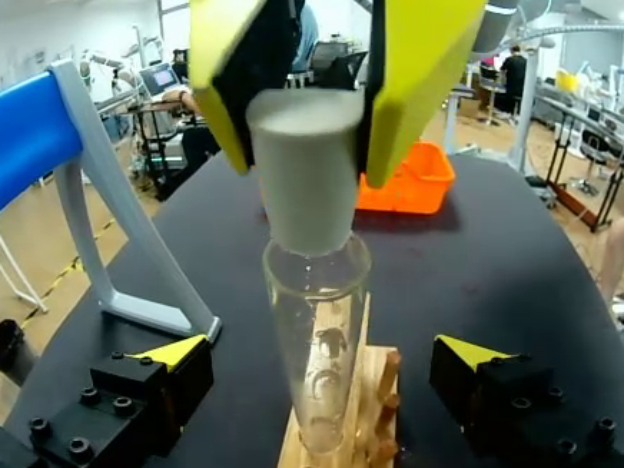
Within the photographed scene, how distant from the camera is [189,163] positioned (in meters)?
1.991

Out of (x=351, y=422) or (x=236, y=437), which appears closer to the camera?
(x=351, y=422)

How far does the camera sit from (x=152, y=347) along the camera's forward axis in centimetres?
26.7

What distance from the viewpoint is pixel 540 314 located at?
0.266 meters

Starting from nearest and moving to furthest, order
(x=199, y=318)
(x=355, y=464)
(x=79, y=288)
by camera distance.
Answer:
1. (x=355, y=464)
2. (x=199, y=318)
3. (x=79, y=288)

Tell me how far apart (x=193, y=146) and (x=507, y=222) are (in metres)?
1.937

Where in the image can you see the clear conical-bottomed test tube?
(318,345)

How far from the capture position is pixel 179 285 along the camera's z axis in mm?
242

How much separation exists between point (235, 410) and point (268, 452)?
48 mm

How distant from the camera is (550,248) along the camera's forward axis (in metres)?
0.352

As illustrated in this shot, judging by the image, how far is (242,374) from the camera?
9.72 inches

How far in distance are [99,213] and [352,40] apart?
423.2cm

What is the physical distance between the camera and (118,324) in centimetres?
28.8

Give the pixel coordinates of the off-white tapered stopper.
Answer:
(305, 165)

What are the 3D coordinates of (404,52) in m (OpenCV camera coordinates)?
(0.021, -0.043, 0.060)

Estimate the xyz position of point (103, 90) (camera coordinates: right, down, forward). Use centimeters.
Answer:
(-325.7, -220.1, 351.3)

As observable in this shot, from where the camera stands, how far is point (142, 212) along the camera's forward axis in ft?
0.681

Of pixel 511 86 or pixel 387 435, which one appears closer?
pixel 387 435

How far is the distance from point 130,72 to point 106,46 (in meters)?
3.180
